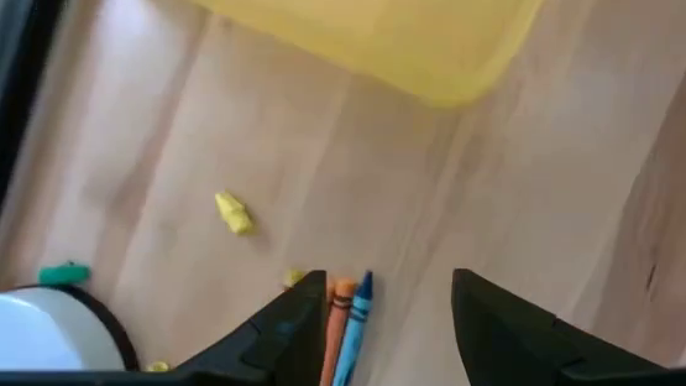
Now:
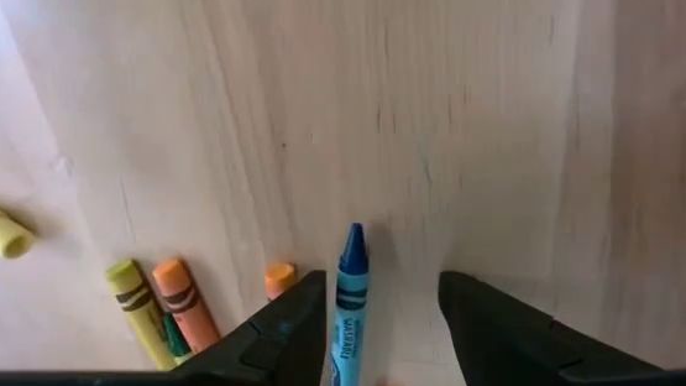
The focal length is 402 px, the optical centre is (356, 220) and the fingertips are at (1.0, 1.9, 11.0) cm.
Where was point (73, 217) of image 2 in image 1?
[282, 229]
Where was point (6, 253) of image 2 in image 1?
[239, 232]
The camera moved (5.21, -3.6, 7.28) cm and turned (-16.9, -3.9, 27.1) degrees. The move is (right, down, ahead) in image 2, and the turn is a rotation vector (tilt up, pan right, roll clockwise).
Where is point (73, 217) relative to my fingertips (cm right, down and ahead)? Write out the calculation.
Match in image 1: (282, 229)
Lens distortion: small
With the camera's turn undone = (282, 229) rotated by (16.9, 3.9, -27.1) degrees = (292, 140)
Disparity in x = 292 - 73 = 219 px
Pixels from centre = 292 - 356 = -64 px
Depth = (focal length × move right - pixels from centre × move ahead) / disparity = (402 × 5.21 - (-64) × 7.28) / 219 = (2094.42 - (-465.92)) / 219 = 2560.34 / 219 = 11.7 cm
Right of the camera = (x - centre x) × depth / focal length = (73 - 356) × 11.7 / 402 = -8.2 cm
Down from the camera = (y - centre y) × depth / focal length = (217 - 220) × 11.7 / 402 = -0.1 cm
Offset = (right, down, depth) - fingertips = (-8.2, -0.1, 11.7) - (1.0, 1.9, 11.0) = (-9.2, -2.0, 0.7) cm
Would the fingertips close on that exact spot? no
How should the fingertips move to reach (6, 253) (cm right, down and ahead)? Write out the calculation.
Match in image 1: (239, 232)
Lens distortion: small
With the camera's turn undone = (239, 232) rotated by (16.9, 3.9, -27.1) degrees = (256, 163)
Disparity in x = 256 - 6 = 250 px
Pixels from centre = 256 - 356 = -100 px
Depth = (focal length × move right - pixels from centre × move ahead) / disparity = (402 × 5.21 - (-100) × 7.28) / 250 = (2094.42 - (-728)) / 250 = 2822.42 / 250 = 11.3 cm
Right of the camera ≈ -10.0 cm
Down from the camera ≈ 0.9 cm
Offset = (right, down, depth) - fingertips = (-10.0, 0.9, 11.3) - (1.0, 1.9, 11.0) = (-11.0, -1.0, 0.3) cm
Would the fingertips close on that exact spot? no
